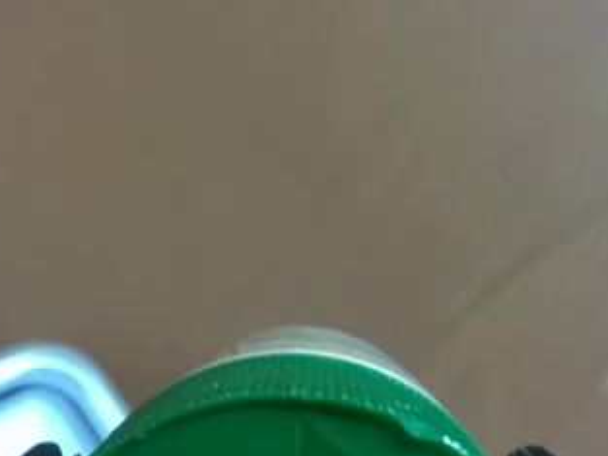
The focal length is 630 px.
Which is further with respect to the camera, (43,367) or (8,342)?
(8,342)

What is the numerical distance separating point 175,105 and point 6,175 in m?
0.10

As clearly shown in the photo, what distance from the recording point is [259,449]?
6.5 centimetres

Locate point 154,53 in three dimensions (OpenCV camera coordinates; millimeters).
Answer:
(-59, -69, 252)

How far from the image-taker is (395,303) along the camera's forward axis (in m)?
0.23

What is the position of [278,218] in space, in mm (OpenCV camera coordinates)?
(-9, -4, 239)

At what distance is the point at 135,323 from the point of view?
0.885 ft

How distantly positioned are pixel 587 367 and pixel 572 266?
0.03 m

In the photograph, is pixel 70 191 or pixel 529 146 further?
pixel 70 191

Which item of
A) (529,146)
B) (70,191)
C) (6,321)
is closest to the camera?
(529,146)

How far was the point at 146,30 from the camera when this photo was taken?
9.94 inches

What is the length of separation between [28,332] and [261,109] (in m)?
0.16

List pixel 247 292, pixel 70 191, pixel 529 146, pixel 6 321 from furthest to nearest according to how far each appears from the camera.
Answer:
pixel 6 321
pixel 70 191
pixel 247 292
pixel 529 146

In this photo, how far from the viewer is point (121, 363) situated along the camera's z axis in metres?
0.28

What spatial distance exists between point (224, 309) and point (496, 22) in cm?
14.4

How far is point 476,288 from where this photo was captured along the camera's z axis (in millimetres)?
214

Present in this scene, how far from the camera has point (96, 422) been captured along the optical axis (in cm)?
21.4

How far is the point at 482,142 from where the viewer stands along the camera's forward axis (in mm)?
208

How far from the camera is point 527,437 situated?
21.3 centimetres

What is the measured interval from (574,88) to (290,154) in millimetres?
98

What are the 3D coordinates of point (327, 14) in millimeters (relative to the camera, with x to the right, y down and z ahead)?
(8, -75, 223)

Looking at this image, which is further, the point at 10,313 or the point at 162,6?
the point at 10,313
